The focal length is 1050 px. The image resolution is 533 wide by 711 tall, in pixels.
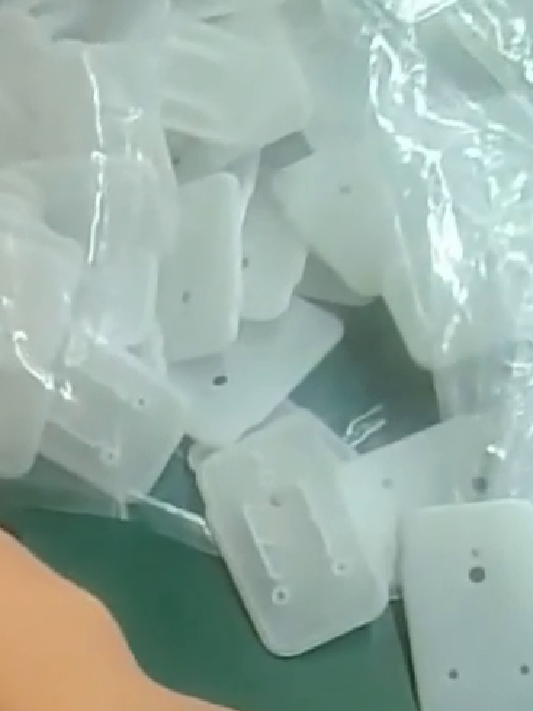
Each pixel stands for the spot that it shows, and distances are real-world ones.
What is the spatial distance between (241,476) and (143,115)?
0.420 ft

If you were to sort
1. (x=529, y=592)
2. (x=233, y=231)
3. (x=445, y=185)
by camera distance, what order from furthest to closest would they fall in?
(x=233, y=231) → (x=445, y=185) → (x=529, y=592)

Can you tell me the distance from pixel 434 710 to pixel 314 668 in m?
0.039

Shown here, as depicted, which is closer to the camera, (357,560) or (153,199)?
(357,560)

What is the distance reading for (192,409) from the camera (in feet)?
1.149

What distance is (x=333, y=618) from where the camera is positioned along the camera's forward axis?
0.311 m

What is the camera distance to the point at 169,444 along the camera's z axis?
1.133 ft

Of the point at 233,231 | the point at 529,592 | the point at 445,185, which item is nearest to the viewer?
the point at 529,592

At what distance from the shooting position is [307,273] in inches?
14.74

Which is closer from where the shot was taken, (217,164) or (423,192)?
(423,192)

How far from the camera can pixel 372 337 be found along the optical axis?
36.5cm

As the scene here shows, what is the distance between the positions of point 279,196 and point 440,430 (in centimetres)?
10.9

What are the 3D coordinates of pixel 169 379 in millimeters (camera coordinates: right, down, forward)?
(-32, 8, 351)

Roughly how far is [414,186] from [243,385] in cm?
8.7

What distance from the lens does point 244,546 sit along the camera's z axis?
321mm

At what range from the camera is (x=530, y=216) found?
1.136 ft

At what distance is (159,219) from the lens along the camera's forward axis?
14.43 inches

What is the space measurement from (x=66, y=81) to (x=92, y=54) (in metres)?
0.013

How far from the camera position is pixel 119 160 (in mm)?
358

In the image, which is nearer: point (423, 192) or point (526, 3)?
point (423, 192)

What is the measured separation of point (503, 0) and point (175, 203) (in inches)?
5.63

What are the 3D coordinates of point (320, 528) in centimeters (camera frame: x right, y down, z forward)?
(1.7, 5.3, 31.9)

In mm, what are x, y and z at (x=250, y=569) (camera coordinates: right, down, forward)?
(-5, 66, 320)
